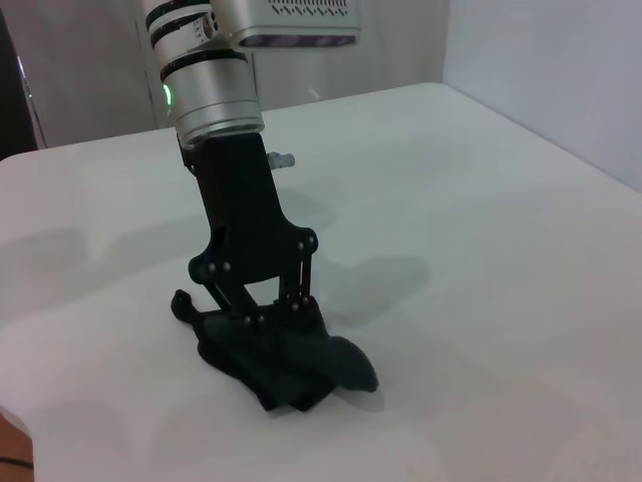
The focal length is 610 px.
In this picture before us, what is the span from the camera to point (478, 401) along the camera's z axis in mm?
389

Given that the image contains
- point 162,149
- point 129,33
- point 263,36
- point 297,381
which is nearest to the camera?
point 263,36

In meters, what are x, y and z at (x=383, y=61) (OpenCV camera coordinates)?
(0.119, -0.386, 1.297)

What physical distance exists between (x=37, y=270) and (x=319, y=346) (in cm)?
26.6

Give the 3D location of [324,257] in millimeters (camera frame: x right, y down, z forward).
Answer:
(-3, 12, 518)

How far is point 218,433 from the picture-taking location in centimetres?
36.9

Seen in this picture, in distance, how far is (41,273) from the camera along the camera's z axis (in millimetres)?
502

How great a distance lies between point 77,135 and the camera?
186.1cm

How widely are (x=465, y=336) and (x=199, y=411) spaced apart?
0.629 feet

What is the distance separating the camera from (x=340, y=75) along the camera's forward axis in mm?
1498

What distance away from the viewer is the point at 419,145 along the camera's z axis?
69.6cm

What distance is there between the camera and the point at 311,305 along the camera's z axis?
1.342 feet

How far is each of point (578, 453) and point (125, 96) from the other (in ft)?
5.859

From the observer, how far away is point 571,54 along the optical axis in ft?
2.087

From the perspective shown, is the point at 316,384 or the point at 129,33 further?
the point at 129,33

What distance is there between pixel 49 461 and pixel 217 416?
3.82 inches

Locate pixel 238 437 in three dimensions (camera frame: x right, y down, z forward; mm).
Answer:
(-54, 116, 366)

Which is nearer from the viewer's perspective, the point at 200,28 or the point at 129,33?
the point at 200,28

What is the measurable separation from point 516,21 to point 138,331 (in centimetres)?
53.8

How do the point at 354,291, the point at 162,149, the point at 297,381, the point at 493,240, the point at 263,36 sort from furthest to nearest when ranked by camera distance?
the point at 162,149
the point at 493,240
the point at 354,291
the point at 297,381
the point at 263,36

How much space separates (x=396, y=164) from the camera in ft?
2.163

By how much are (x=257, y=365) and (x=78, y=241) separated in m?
0.241

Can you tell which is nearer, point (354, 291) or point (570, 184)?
point (354, 291)
